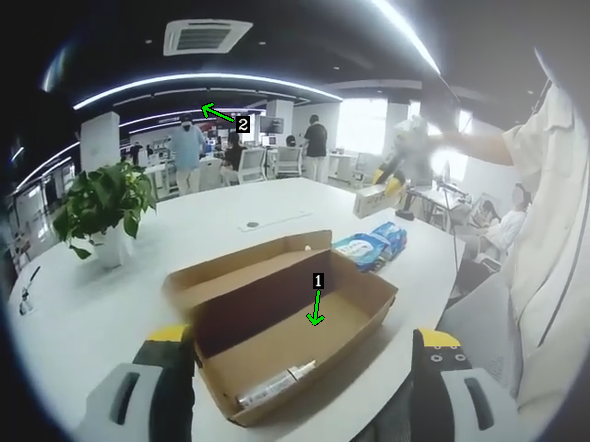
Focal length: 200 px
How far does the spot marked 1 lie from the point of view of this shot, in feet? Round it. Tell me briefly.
1 ft, roughly.
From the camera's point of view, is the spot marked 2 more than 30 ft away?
no
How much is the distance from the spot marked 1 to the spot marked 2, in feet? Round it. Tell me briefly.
approx 22 ft
